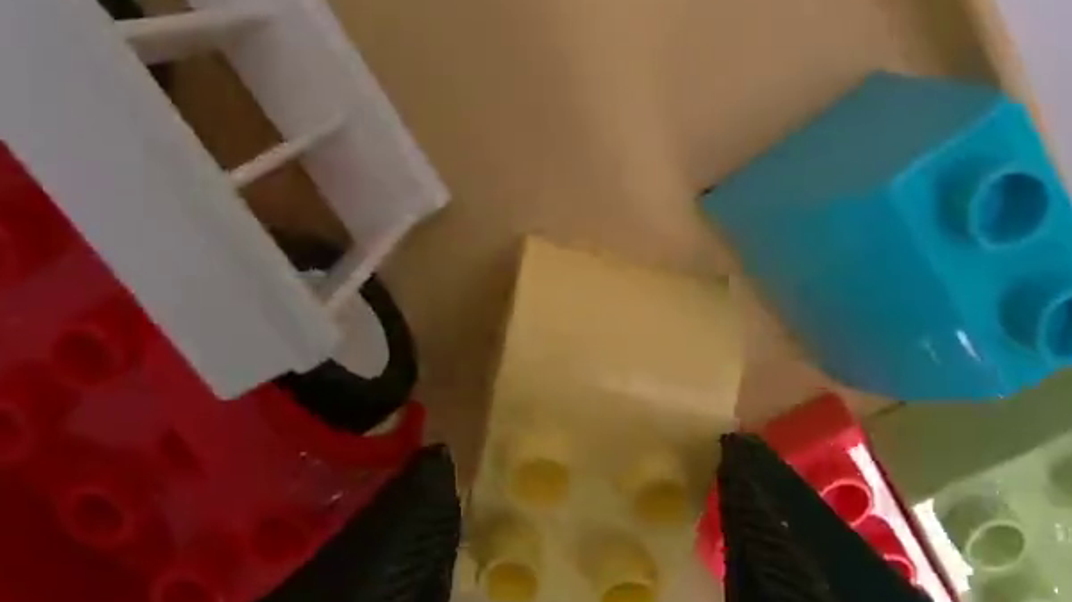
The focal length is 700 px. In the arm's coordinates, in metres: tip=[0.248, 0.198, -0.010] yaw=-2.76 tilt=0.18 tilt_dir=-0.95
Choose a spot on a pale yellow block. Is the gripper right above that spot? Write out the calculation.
Pale yellow block: pixel (617, 345)
Going straight down, the gripper lands at: (590, 477)
Offset right in the image ≈ 0.003 m
Offset up in the image ≈ 0.019 m
Image right, in the arm's axes = (cos(yaw), sin(yaw)) = (cos(-2.76), sin(-2.76)) = (-0.928, -0.372)
Image up, in the arm's axes = (-sin(yaw), cos(yaw)) = (0.372, -0.928)
Move = offset right × image right + offset up × image up = 0.003 × (-0.928, -0.372) + 0.019 × (0.372, -0.928) = (0.004, -0.019) m
Target = tip + move = (0.248, 0.198) + (0.004, -0.019) = (0.252, 0.179) m
Distance to move = √(0.004² + (-0.019)²) = 0.019 m
Lined up (within 0.02 m)? 0.019 < 0.02, so yes
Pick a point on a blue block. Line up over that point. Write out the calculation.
Blue block: pixel (894, 238)
Going straight down, the gripper lands at: (590, 477)
Offset right in the image ≈ 0.033 m
Offset up in the image ≈ 0.036 m
Image right, in the arm's axes = (cos(yaw), sin(yaw)) = (cos(-2.76), sin(-2.76)) = (-0.928, -0.372)
Image up, in the arm's axes = (-sin(yaw), cos(yaw)) = (0.372, -0.928)
Move = offset right × image right + offset up × image up = 0.033 × (-0.928, -0.372) + 0.036 × (0.372, -0.928) = (-0.017, -0.046) m
Target = tip + move = (0.248, 0.198) + (-0.017, -0.046) = (0.231, 0.152) m
Distance to move = √((-0.017)² + (-0.046)²) = 0.049 m
Lined up before moving (within 0.02 m)? 0.049 ≥ 0.02, so no
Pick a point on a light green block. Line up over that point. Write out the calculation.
Light green block: pixel (1028, 488)
Going straight down, the gripper lands at: (590, 477)
Offset right in the image ≈ 0.062 m
Offset up in the image ≈ -0.004 m
Image right, in the arm's axes = (cos(yaw), sin(yaw)) = (cos(-2.76), sin(-2.76)) = (-0.928, -0.372)
Image up, in the arm's axes = (-sin(yaw), cos(yaw)) = (0.372, -0.928)
Move = offset right × image right + offset up × image up = 0.062 × (-0.928, -0.372) + (-0.004) × (0.372, -0.928) = (-0.059, -0.019) m
Target = tip + move = (0.248, 0.198) + (-0.059, -0.019) = (0.189, 0.179) m
Distance to move = √((-0.059)² + (-0.019)²) = 0.062 m
Lined up before moving (within 0.02 m)? 0.062 ≥ 0.02, so no
